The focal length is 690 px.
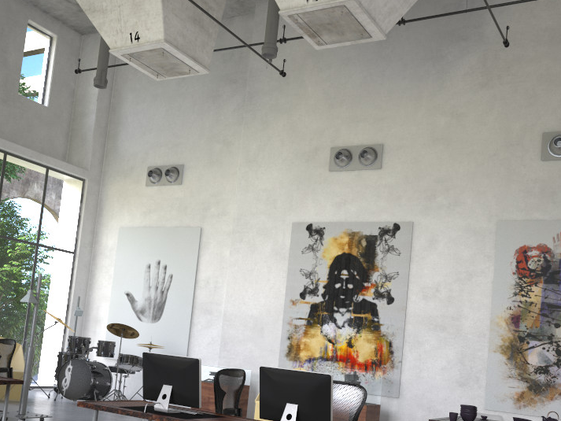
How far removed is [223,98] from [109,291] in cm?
506

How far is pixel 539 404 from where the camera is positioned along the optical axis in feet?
34.1

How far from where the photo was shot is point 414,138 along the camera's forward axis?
12416 mm

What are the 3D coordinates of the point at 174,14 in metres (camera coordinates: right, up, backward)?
(-1.62, 2.95, -10.76)

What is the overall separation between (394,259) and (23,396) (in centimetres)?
645

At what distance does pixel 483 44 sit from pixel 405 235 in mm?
3465

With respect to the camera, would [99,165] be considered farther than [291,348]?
Yes

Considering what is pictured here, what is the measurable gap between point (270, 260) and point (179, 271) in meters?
2.52

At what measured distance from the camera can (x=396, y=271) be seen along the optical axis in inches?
472

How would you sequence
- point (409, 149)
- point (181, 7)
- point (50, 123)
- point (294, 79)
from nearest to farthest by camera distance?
point (181, 7) < point (409, 149) < point (294, 79) < point (50, 123)

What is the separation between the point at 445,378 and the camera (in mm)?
11181

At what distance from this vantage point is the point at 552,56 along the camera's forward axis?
1158 centimetres

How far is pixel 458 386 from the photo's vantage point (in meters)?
11.1

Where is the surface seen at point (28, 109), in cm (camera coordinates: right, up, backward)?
(-570, 227, -1570)

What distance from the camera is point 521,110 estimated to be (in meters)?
11.6

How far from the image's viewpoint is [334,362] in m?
12.1

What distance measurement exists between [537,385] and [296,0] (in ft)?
21.8

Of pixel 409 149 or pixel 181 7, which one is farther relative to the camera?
pixel 409 149

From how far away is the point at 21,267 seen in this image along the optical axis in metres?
32.9

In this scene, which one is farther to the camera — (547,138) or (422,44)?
(422,44)

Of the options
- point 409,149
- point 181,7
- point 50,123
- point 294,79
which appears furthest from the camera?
point 50,123

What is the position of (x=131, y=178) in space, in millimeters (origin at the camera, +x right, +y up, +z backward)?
(-3486, 745, -16110)

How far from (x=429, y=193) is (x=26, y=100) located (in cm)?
930
